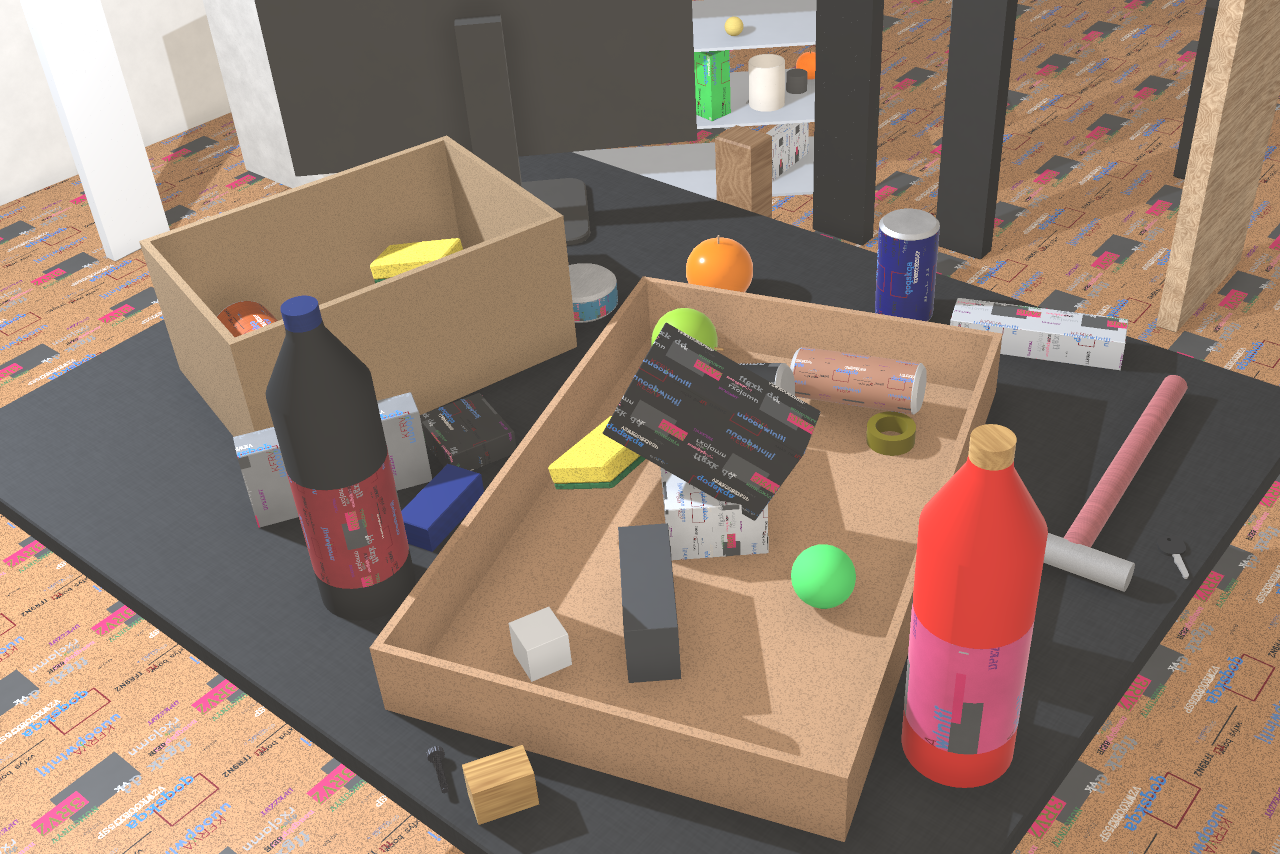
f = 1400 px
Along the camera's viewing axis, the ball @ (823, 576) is 1.2 metres out.
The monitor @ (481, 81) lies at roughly 1.7 metres from the camera.
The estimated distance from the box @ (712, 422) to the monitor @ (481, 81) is 0.7 metres.
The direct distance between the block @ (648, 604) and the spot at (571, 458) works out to 0.2 metres.
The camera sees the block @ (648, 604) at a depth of 1.2 metres.
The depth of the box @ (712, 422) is 1.2 metres.
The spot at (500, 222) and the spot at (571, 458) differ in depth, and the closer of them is the spot at (571, 458).
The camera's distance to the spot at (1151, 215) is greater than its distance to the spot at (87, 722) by 1.0 metres.
